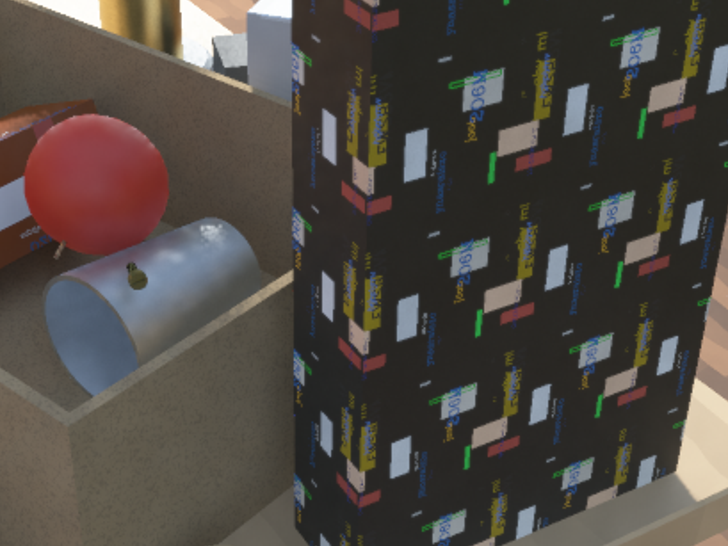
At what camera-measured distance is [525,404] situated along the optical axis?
0.58 m

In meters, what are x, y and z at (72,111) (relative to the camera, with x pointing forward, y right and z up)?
(0.779, -0.173, 0.096)

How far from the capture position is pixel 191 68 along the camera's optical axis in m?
0.76

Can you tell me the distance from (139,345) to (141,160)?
0.10m

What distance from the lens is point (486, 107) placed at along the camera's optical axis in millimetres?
480

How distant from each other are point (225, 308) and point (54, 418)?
0.671ft

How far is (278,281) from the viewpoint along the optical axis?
58.3 centimetres

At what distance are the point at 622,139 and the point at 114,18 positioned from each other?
0.50m

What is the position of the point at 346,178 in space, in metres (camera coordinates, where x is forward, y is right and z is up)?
(0.481, -0.006, 0.034)

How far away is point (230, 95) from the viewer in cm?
74.8

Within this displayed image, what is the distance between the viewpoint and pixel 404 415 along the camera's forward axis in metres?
0.54

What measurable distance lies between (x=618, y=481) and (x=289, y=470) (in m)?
0.15

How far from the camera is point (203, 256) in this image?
69.3 cm

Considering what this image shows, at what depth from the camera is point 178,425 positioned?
556 millimetres
